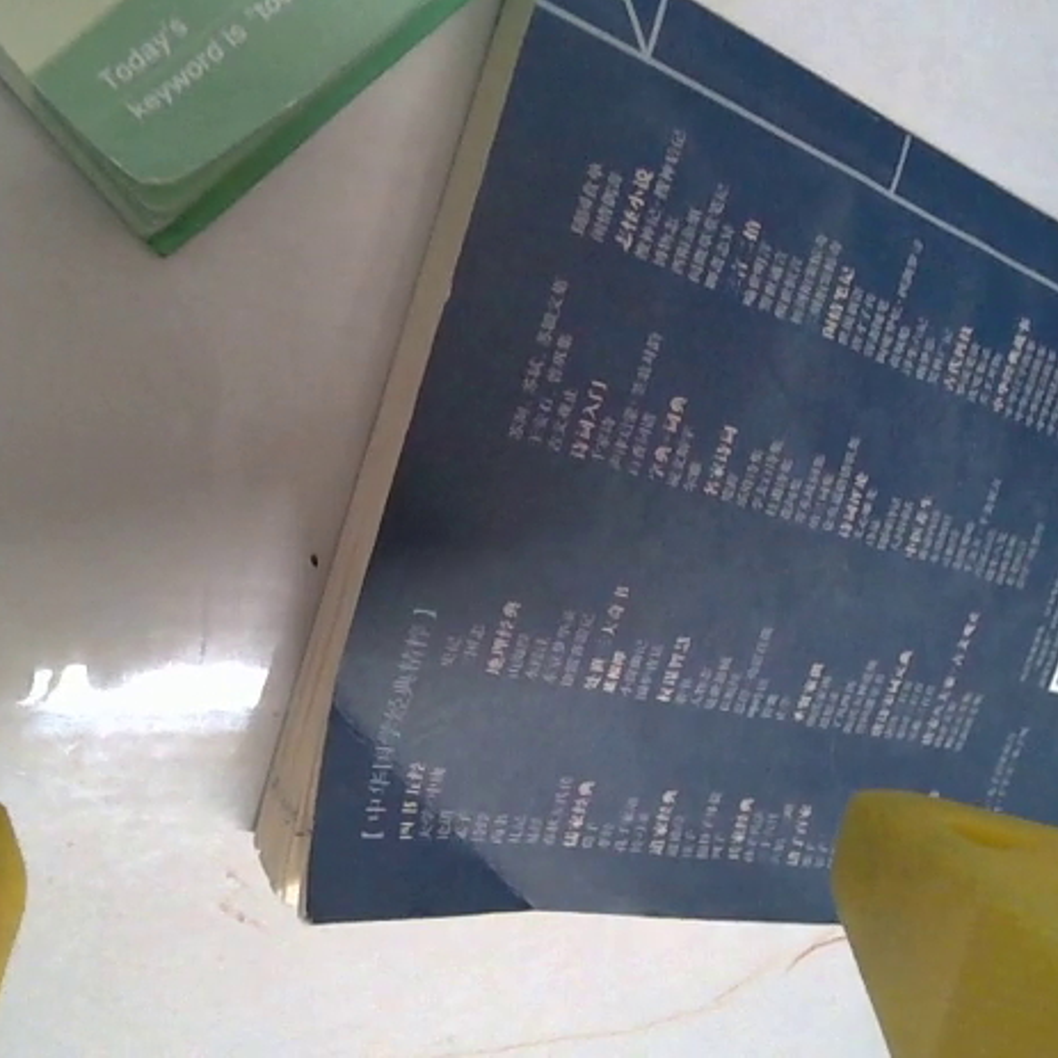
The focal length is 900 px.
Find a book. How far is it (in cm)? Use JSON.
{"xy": [752, 581], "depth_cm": 14.2}
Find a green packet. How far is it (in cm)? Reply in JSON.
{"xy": [206, 78], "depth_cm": 8.6}
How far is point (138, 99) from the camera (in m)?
0.08
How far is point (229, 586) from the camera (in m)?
0.12
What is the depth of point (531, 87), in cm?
11.2
